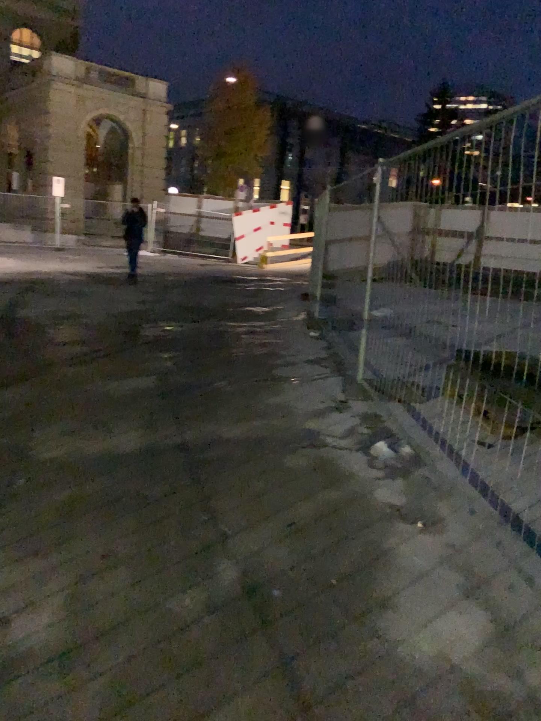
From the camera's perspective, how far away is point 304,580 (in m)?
2.43

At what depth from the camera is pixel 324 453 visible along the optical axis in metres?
3.79

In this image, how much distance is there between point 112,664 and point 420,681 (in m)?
0.98

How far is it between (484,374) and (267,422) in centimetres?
194

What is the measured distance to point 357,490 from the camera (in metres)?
3.28

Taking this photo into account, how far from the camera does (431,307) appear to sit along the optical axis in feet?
11.2

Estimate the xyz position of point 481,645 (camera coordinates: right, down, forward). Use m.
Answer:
(0.75, 1.03, 2.11)

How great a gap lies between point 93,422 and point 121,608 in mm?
2117

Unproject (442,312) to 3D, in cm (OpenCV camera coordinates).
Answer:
(94, -22, 324)

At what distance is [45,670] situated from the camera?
1.87m

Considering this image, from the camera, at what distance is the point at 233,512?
295cm

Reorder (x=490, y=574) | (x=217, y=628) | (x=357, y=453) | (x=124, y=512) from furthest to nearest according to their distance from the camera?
(x=357, y=453)
(x=124, y=512)
(x=490, y=574)
(x=217, y=628)

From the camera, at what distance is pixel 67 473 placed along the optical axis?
10.8 feet

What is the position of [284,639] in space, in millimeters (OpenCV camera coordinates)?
(53, 999, 2084)

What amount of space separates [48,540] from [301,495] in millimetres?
1272

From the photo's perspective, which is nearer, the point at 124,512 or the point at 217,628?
the point at 217,628

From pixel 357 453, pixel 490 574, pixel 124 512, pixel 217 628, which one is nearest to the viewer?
pixel 217 628

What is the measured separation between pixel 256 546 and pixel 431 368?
146cm

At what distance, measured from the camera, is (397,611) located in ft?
7.45

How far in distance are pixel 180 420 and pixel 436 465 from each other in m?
1.80

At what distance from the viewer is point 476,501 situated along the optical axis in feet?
10.2

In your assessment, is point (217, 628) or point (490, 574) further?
point (490, 574)
